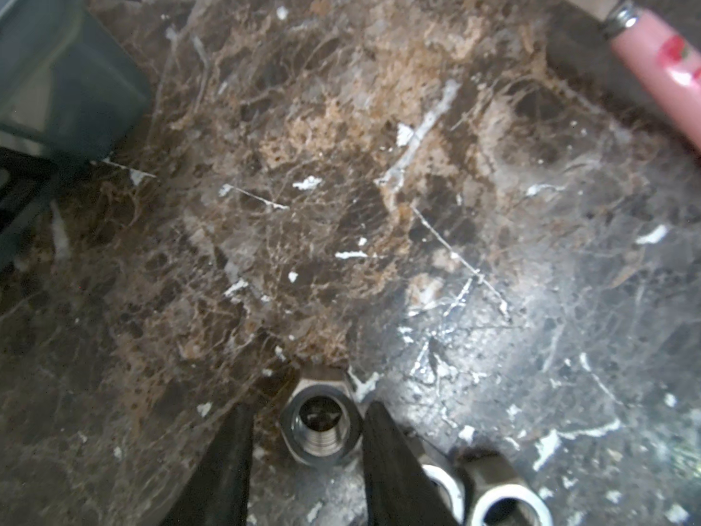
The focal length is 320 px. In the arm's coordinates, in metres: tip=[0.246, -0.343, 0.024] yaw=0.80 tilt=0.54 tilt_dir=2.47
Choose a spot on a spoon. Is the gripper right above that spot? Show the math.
Spoon: pixel (648, 49)
Spot straight below the gripper: (306, 413)
Offset right in the image ≈ 0.098 m
Offset up in the image ≈ 0.099 m
Image right, in the arm's axes = (cos(yaw), sin(yaw)) = (cos(0.80), sin(0.80)) = (0.697, 0.717)
Image up, in the arm's axes = (-sin(yaw), cos(yaw)) = (-0.717, 0.697)
Move = offset right × image right + offset up × image up = 0.098 × (0.697, 0.717) + 0.099 × (-0.717, 0.697) = (-0.003, 0.139) m
Goal = tip + move = (0.246, -0.343) + (-0.003, 0.139) = (0.243, -0.204) m
Distance to move = √((-0.003)² + 0.139²) = 0.139 m
Lined up (within 0.02 m)? 0.139 ≥ 0.02, so no
